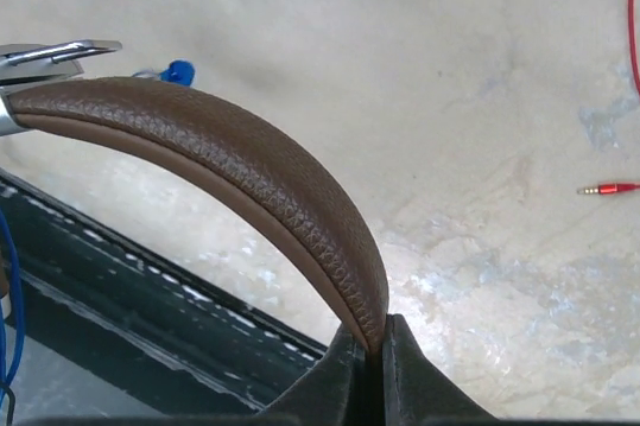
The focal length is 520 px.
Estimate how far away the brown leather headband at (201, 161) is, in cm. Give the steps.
Physical size ≈ 7.7 cm
Opposite edges: (78, 80), (386, 283)
Size in pixels = √((386 - 78)² + (283 - 80)²) = 369 px
Distance = focal length × physical size / size in pixels = 520 × 7.7 / 369 = 10.9 cm
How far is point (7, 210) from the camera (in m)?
0.413
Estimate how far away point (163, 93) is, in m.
0.107
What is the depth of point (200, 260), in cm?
41.3
